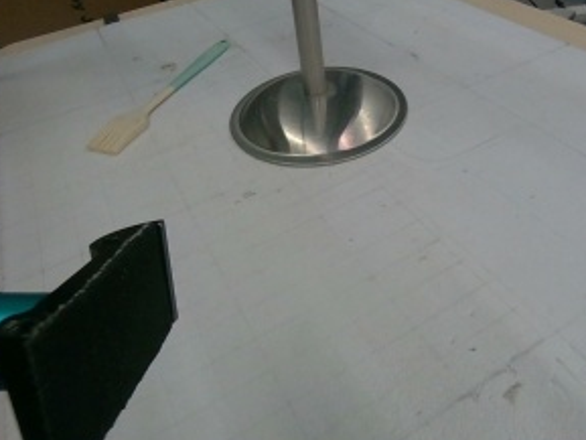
far object the spot at pixel (x=215, y=329) vs the spot at pixel (x=319, y=100) ... spot at pixel (x=319, y=100)
estimated depth of the spot at pixel (x=69, y=80) (cm) ... 47.9
camera depth of the spot at pixel (x=451, y=207) (cm) ... 26.6
the spot at pixel (x=428, y=76) depth from viewpoint (cm) ... 38.4
the spot at pixel (x=215, y=329) / the spot at pixel (x=428, y=76) distance (cm) ... 28.9
the spot at pixel (x=199, y=430) z-depth (cm) ... 19.6
distance the spot at pixel (x=69, y=80) to the spot at pixel (x=199, y=430) (cm) ... 41.6
